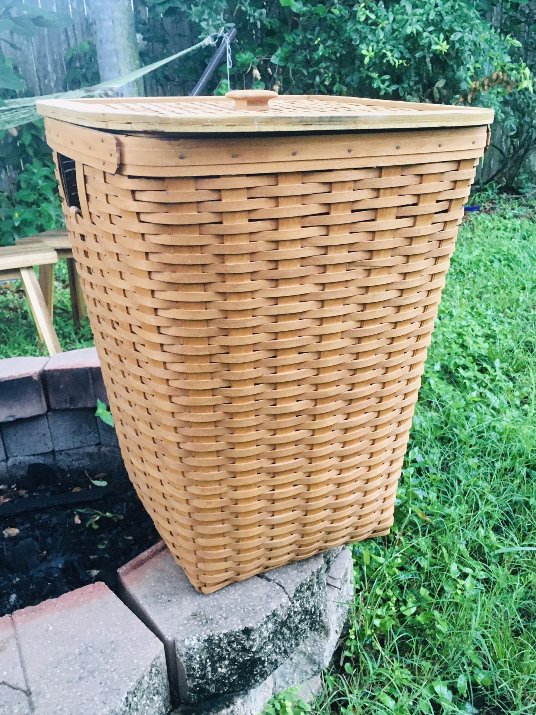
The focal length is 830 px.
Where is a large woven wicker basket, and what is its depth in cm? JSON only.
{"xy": [263, 303], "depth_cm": 91.1}
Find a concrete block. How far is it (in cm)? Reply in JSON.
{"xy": [225, 621], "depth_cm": 103.9}
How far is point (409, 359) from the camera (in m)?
1.075
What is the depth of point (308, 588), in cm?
113.2
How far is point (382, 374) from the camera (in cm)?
105.0
